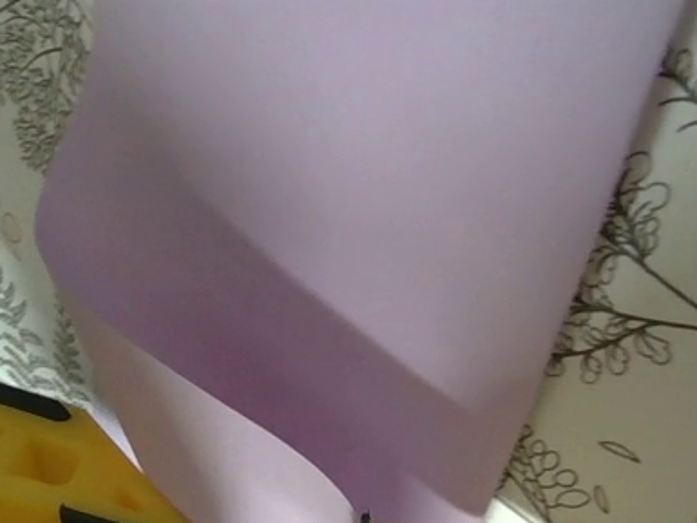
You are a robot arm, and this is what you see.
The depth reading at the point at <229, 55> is 108 mm.
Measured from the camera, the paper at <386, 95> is 92 mm away.
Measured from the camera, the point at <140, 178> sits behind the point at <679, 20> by 57 mm.
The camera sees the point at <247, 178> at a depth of 111 mm.
